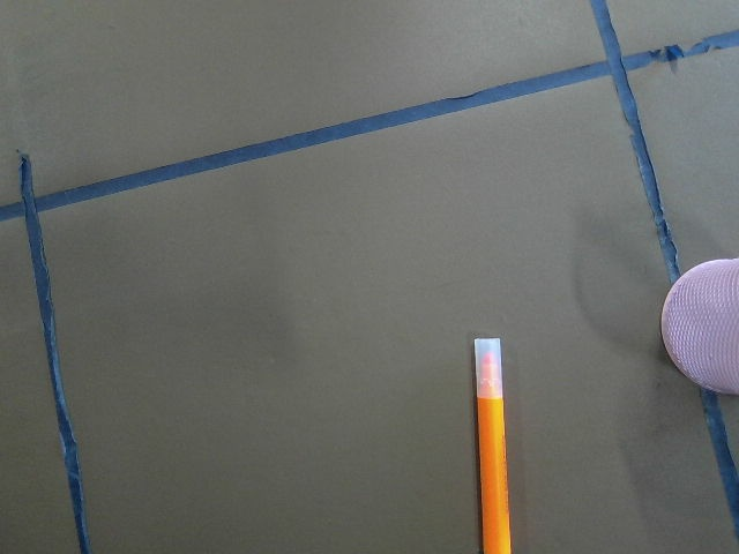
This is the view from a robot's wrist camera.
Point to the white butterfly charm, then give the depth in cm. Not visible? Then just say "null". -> null
Looking at this photo, what's the depth of the surface at (501, 410) in cm? -> 33.1 cm, roughly.
camera to the surface at (589, 158) distance pls
Answer in cm. -> Approximately 34.5 cm.
Tell me how far into the scene the orange pen sits, measured from the camera. Answer in cm. Not visible? Then just say "null". -> 32.8 cm.
